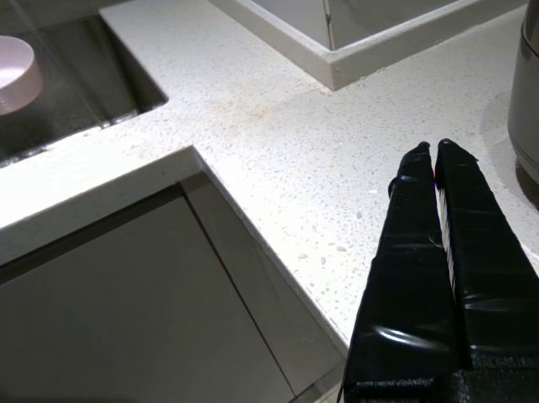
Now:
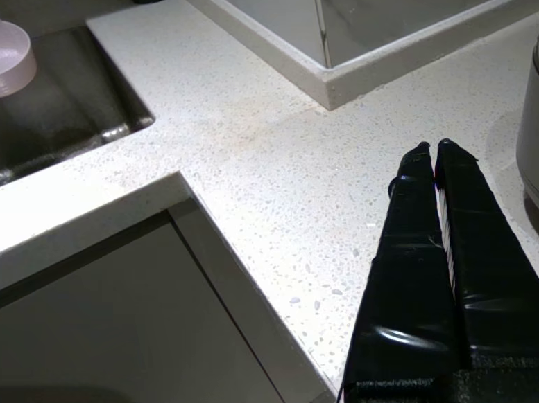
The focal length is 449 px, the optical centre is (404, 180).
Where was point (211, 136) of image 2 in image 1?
[222, 113]
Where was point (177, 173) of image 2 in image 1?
[190, 147]
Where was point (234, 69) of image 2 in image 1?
[242, 54]
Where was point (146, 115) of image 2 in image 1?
[159, 96]
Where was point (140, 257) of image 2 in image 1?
[154, 228]
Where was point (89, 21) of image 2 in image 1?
[102, 10]
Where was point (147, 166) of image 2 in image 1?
[162, 140]
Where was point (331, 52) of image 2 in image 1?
[336, 35]
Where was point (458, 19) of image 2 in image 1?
[456, 6]
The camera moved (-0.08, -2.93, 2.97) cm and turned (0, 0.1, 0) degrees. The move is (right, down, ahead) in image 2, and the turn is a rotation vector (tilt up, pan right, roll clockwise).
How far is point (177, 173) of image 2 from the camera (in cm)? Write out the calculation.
Same point in image 1: (190, 147)
Lens distortion: small
Without the rotation = (190, 147) rotated by (0, -0.1, 0) degrees = (189, 147)
Disparity in y = 147 - 173 = -26 px
Pixels from centre = 147 - 180 = -33 px
Depth = (focal length × move down - pixels from centre × move ahead) / disparity = (449 × (-2.93) - (-33) × 2.97) / (-26) = (-1315.57 - (-98.01)) / (-26) = -1217.56 / (-26) = 46.8 cm
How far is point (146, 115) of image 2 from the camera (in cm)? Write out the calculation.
Same point in image 1: (159, 96)
Lens distortion: small
Without the rotation = (159, 96) rotated by (0, -0.1, 0) degrees = (158, 96)
Disparity in y = 96 - 115 = -19 px
Pixels from centre = 96 - 180 = -84 px
Depth = (focal length × move down - pixels from centre × move ahead) / disparity = (449 × (-2.93) - (-84) × 2.97) / (-19) = (-1315.57 - (-249.48)) / (-19) = -1066.09 / (-19) = 56.1 cm
